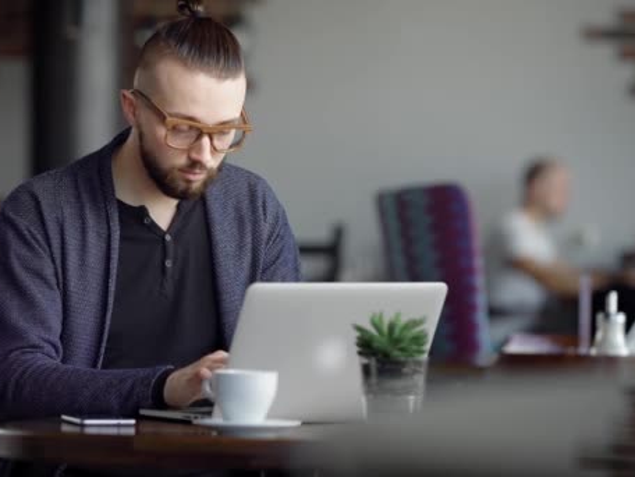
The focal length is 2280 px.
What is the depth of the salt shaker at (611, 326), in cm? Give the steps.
Edge pixels: (611, 290), (611, 355)
Physical size ≈ 12.3 cm
Size in the image = 355 - 290 = 65 px
Depth = focal length × physical size / size in the image = 2280 × 12.3 / 65 = 431.4 cm
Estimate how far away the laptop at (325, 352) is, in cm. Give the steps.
Edge pixels: (228, 352), (429, 352)
Physical size ≈ 21.9 cm
Size in the image = 429 - 228 = 201 px
Depth = focal length × physical size / size in the image = 2280 × 21.9 / 201 = 248.4 cm
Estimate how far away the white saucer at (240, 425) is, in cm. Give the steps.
Edge pixels: (192, 422), (301, 425)
Physical size ≈ 11.3 cm
Size in the image = √((301 - 192)² + (425 - 422)²) = 109 px
Depth = focal length × physical size / size in the image = 2280 × 11.3 / 109 = 236.4 cm
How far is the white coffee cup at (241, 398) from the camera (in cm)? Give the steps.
Edge pixels: (205, 388), (277, 388)
Physical size ≈ 7.5 cm
Size in the image = 277 - 205 = 72 px
Depth = focal length × physical size / size in the image = 2280 × 7.5 / 72 = 237.5 cm
